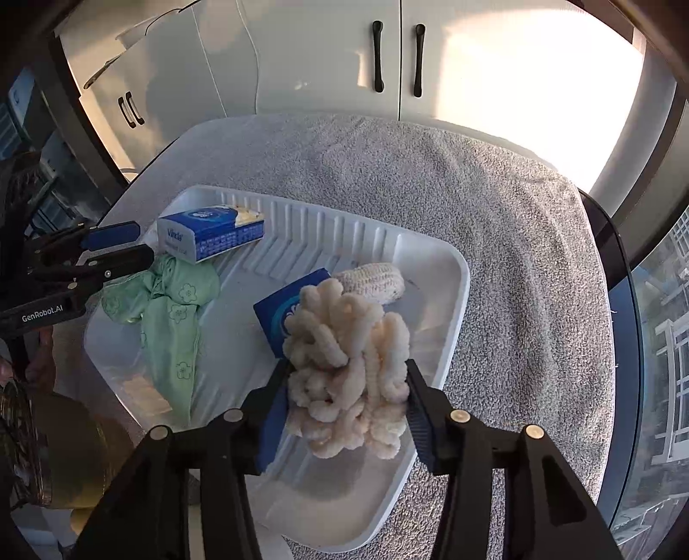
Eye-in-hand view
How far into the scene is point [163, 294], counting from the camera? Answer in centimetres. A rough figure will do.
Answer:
I'd estimate 16 cm.
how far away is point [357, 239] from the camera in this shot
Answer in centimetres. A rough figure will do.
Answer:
Maybe 18 cm.
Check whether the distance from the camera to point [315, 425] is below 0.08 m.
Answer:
no
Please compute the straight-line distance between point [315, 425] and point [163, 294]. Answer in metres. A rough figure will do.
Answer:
They're about 0.14 m apart.
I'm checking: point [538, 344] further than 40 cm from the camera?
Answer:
no
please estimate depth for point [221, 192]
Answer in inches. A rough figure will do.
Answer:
About 8 in from the camera.
